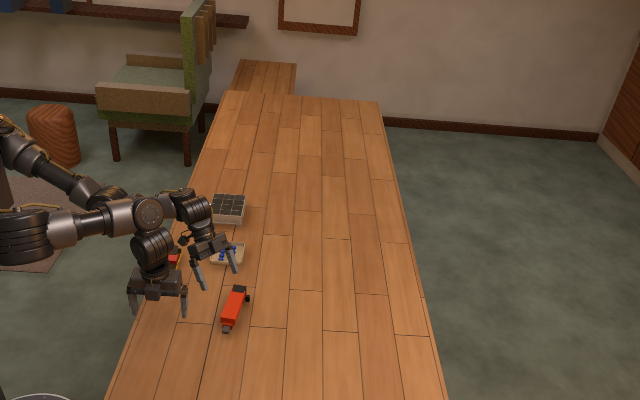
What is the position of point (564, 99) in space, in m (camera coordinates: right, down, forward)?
(2.338, -0.961, 5.021)

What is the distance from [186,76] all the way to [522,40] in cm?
298.0

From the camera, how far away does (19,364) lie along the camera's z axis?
8.320 ft

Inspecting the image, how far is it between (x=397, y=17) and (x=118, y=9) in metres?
2.370

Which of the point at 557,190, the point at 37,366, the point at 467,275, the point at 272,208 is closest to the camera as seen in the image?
the point at 272,208

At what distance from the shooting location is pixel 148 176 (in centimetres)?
402.2

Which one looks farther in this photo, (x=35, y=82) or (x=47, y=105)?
(x=35, y=82)

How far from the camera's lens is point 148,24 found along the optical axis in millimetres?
4625

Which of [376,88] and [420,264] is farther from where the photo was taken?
[376,88]

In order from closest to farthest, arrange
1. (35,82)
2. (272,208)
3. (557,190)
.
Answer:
1. (272,208)
2. (557,190)
3. (35,82)

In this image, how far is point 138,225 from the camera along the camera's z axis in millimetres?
1114

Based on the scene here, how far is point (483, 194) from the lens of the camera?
4212 mm

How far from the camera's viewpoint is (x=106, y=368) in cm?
255.8

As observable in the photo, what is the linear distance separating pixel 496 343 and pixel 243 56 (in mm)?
3280

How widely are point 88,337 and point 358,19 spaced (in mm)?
3297

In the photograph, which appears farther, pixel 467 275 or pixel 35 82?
pixel 35 82

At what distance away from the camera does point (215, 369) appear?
1.577 metres

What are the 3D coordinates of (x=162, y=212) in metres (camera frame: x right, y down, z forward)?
(-0.346, 0.027, 1.154)

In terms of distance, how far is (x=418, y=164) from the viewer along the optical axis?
14.889 ft

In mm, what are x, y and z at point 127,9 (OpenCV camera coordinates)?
(-1616, -1599, 4408)

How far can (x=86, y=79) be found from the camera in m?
4.904

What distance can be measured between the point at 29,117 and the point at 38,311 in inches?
64.52

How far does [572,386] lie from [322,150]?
1776 millimetres
